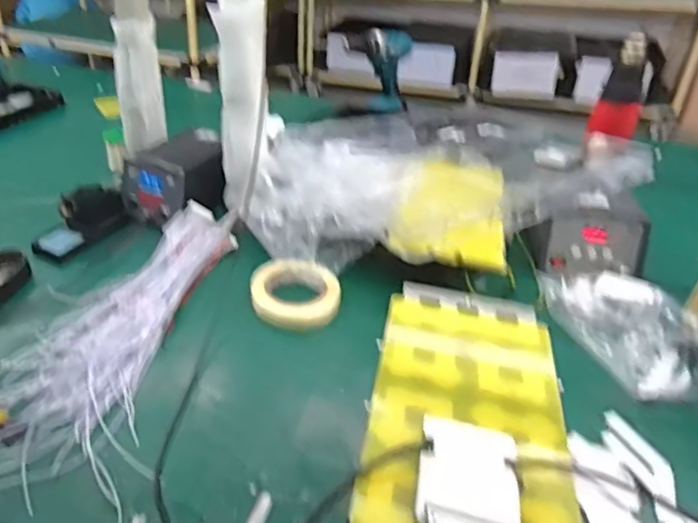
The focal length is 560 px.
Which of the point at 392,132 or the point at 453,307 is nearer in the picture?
the point at 453,307

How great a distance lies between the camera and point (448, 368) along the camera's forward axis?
49.8cm

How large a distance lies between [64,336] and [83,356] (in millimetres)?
54

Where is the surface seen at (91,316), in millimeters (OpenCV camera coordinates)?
(-328, 69, 676)

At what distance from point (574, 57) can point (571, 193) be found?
6.909ft

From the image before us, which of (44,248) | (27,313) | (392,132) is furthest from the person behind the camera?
(392,132)

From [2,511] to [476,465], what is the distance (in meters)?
0.402

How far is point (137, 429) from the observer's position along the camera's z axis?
57.0 centimetres

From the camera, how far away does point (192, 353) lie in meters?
0.647

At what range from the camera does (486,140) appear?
1.003m

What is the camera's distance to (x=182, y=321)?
2.294ft

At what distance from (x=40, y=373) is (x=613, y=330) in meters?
0.642

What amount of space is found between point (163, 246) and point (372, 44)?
25.05 inches

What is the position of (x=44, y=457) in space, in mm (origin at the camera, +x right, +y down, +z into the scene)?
(-295, 187, 523)

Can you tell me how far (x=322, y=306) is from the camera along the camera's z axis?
0.732 m

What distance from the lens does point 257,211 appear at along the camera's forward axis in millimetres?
751

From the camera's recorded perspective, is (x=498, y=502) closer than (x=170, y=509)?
Yes

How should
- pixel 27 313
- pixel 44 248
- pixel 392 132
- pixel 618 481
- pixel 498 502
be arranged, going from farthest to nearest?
pixel 392 132
pixel 44 248
pixel 27 313
pixel 618 481
pixel 498 502

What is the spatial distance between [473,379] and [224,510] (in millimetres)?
249

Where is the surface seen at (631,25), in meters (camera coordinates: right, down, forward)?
(1.165, -1.012, 2.485)

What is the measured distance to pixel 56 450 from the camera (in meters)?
0.530

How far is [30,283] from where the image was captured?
0.732 metres

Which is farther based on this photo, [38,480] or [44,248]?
[44,248]
